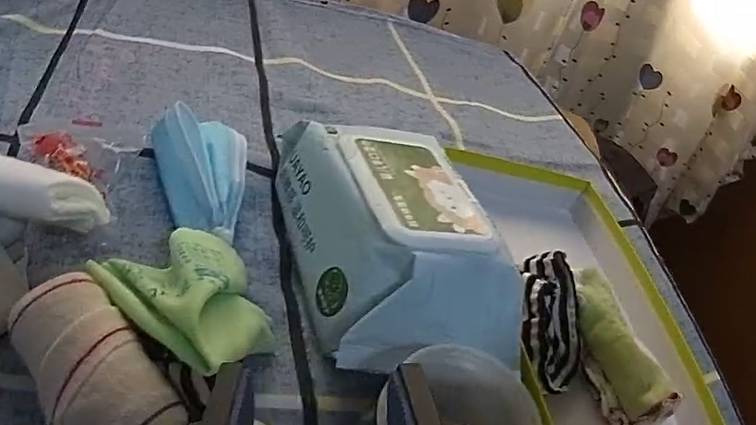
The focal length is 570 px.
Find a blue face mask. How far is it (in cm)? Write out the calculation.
Location: (198, 156)
Edges: (156, 160), (244, 181)
Apparent size = √((244 − 156)² + (181 − 160)²) = 90 px
True size ≈ 5.1 cm
Distance = focal length × true size ÷ apparent size = 570 × 5.1 ÷ 90 = 32.3 cm
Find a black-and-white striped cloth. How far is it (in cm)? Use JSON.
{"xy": [551, 307], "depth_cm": 30.3}
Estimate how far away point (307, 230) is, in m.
0.297
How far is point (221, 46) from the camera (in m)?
0.460
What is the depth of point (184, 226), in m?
0.293
